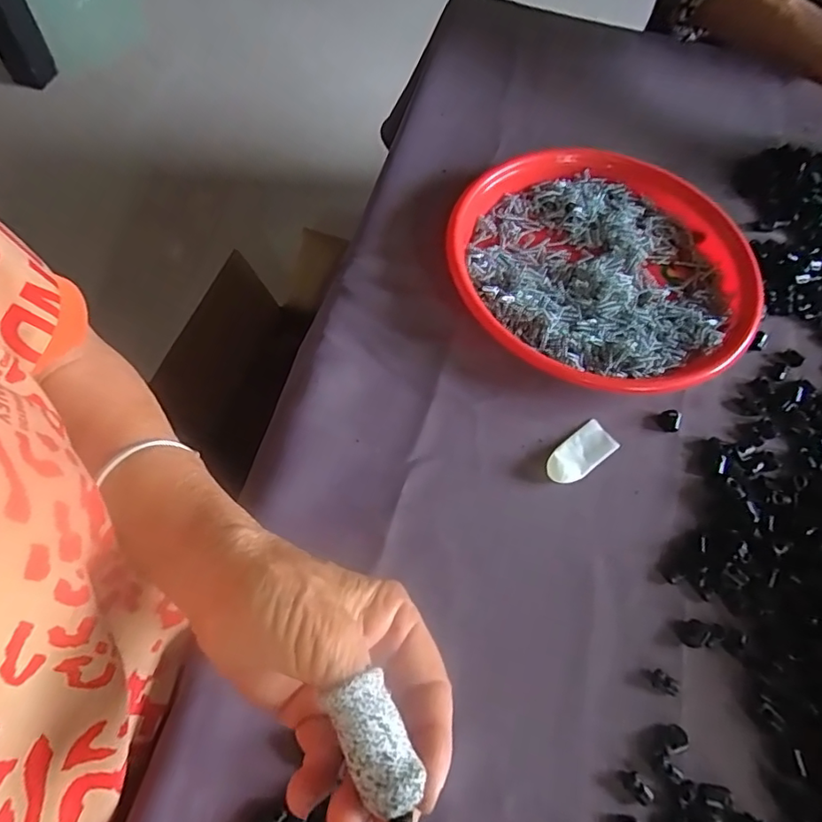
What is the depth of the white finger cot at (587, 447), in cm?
36.8
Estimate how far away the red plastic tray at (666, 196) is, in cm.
43.2
